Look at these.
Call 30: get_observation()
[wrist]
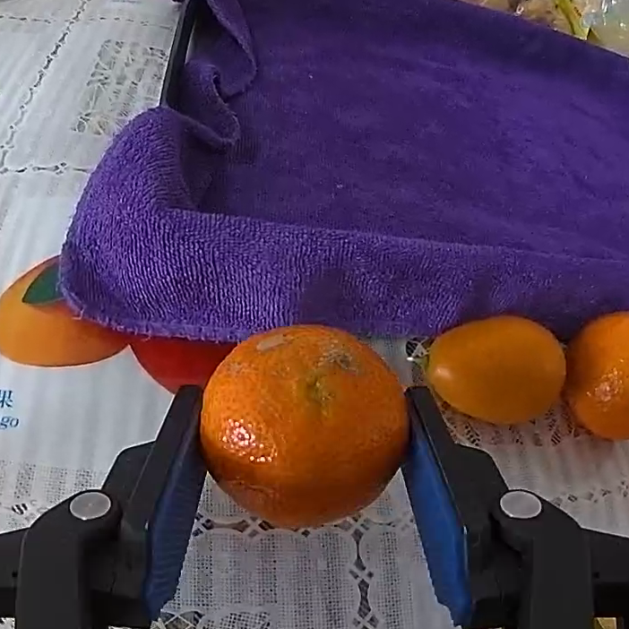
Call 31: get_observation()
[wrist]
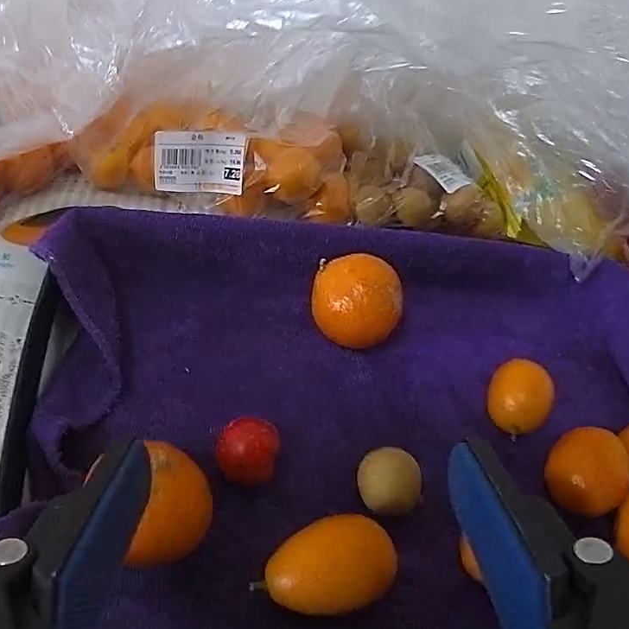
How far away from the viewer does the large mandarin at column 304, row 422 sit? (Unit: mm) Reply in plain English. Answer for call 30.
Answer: The depth is 92mm.
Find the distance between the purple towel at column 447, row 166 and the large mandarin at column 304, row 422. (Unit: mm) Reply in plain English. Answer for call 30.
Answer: Somewhere around 166mm.
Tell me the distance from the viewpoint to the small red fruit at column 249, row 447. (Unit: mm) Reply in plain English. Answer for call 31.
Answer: That's 181mm.
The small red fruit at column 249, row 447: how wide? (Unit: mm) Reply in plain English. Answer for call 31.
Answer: It's about 22mm across.
